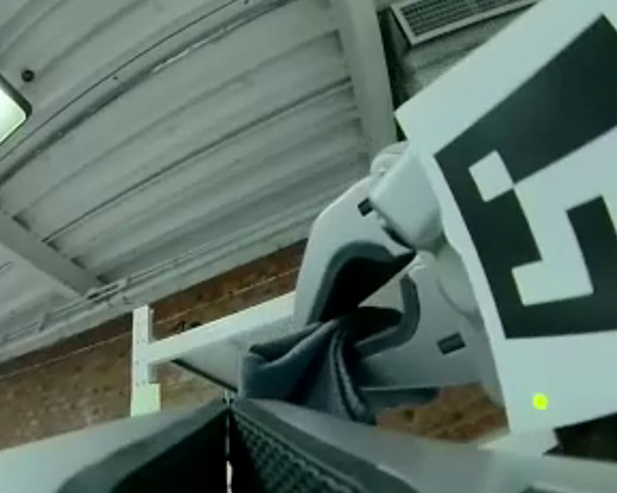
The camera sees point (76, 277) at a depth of 66.7 in.
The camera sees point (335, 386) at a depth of 5.9 in.
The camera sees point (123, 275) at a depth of 76.8 in.
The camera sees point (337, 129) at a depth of 64.4 in.
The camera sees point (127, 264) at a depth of 74.0 in.
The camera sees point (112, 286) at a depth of 65.9 in.
